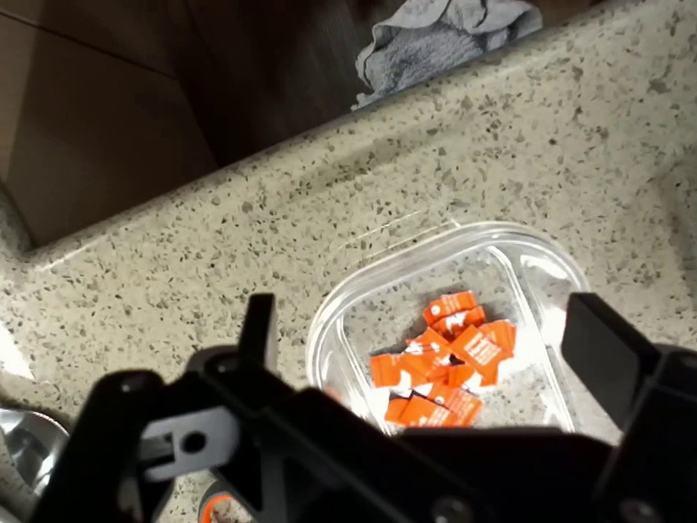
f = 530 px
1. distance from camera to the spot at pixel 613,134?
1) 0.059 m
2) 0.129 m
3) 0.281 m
3) 0.281 m
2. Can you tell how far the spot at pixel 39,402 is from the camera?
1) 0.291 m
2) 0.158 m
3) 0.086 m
1) 0.291 m
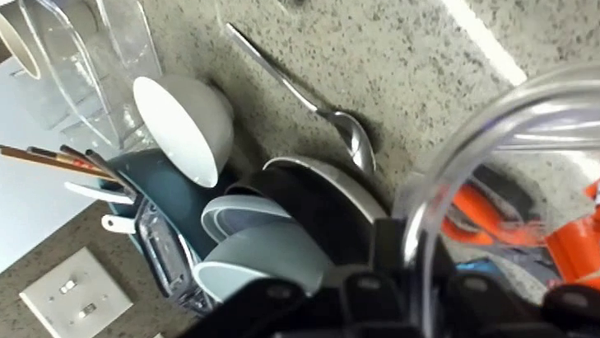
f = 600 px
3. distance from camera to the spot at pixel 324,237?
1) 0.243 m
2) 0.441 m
2) 0.441 m
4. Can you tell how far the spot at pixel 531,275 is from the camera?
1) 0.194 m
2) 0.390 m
2) 0.390 m
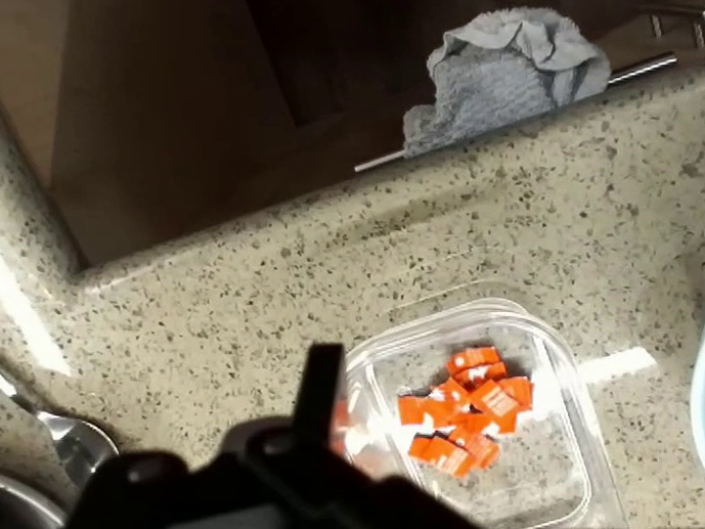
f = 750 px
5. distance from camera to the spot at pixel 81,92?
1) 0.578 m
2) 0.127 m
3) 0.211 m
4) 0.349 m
1) 0.578 m
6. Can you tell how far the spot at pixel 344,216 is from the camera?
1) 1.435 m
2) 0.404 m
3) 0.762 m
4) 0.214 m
2) 0.404 m
